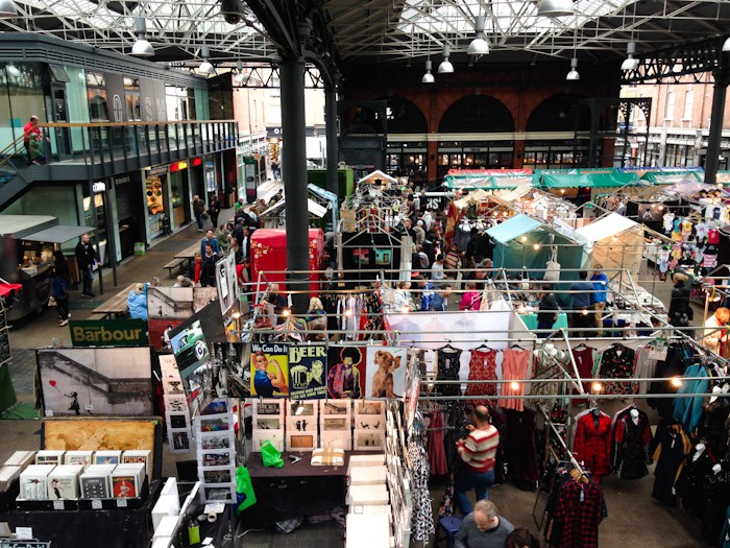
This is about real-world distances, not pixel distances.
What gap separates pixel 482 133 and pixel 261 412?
111ft

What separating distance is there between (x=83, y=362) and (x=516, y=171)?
2259cm

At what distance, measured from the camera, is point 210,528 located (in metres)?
6.12

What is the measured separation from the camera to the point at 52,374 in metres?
7.32

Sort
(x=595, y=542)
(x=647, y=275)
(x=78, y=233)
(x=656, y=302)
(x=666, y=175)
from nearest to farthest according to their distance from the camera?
(x=595, y=542)
(x=656, y=302)
(x=78, y=233)
(x=647, y=275)
(x=666, y=175)

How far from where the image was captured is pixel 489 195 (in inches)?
818

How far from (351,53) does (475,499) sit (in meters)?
25.8

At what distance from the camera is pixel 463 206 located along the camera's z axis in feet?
68.1

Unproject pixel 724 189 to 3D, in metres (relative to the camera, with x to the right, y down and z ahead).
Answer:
(13.51, -3.18, 22.58)

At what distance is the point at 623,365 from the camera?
864cm

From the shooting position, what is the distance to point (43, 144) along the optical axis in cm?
1546

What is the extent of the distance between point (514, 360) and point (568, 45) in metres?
26.7

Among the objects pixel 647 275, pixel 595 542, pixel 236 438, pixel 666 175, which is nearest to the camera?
pixel 595 542

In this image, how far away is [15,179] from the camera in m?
15.4

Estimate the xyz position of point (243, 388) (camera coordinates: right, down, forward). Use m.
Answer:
(-1.34, 1.26, 6.62)

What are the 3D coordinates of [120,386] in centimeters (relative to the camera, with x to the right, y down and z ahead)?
(-299, 138, 734)

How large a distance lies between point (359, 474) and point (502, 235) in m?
9.04

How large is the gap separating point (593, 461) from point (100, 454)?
229 inches

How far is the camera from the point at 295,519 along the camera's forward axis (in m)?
7.18

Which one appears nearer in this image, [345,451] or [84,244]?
[345,451]

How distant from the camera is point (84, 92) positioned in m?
19.6

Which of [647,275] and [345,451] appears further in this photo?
[647,275]
